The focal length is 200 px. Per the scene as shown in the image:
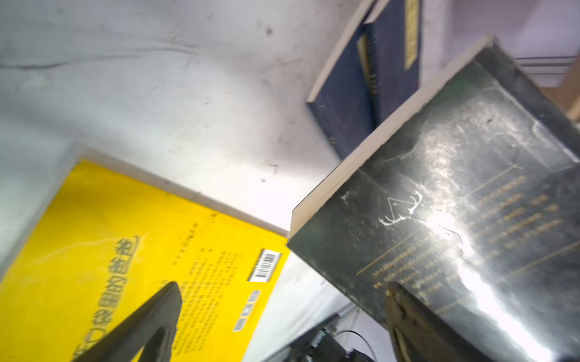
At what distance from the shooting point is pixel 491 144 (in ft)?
0.358

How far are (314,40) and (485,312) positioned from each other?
23.6cm

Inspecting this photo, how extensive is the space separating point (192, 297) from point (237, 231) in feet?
0.194

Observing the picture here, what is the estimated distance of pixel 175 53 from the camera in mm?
119

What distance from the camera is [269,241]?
0.217 metres

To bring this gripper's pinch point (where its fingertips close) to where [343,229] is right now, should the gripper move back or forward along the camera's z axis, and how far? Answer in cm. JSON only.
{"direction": "forward", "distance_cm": 3.4}

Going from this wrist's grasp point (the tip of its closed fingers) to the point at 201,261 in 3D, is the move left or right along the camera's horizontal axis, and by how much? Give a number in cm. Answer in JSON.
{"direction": "left", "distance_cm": 6.6}

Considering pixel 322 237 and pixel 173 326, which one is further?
pixel 322 237

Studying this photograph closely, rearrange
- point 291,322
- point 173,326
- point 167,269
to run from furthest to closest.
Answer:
1. point 291,322
2. point 167,269
3. point 173,326

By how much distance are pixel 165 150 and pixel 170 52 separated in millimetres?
54

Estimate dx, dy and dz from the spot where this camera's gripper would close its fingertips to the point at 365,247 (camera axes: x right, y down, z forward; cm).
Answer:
(5.3, -1.0, 3.5)

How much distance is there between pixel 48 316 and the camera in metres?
0.106

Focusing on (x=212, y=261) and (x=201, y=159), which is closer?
(x=201, y=159)

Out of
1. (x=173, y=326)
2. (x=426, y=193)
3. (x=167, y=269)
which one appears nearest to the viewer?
(x=173, y=326)

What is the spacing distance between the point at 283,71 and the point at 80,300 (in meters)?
0.199

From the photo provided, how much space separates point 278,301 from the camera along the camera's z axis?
294 millimetres

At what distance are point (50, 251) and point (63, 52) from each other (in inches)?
3.49

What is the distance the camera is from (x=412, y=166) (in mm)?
116

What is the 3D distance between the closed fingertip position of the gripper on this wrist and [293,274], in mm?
224

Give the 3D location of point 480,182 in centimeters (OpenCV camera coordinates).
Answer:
(11.0, 0.2, 11.4)

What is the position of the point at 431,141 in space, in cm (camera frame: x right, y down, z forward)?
(8.1, -1.9, 11.2)

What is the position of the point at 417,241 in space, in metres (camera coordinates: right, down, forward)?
(0.082, 0.036, 0.126)

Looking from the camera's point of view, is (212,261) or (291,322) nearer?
(212,261)

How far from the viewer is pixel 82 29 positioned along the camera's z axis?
92 millimetres

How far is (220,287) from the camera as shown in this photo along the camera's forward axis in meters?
0.185

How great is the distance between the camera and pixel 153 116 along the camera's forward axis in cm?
12.1
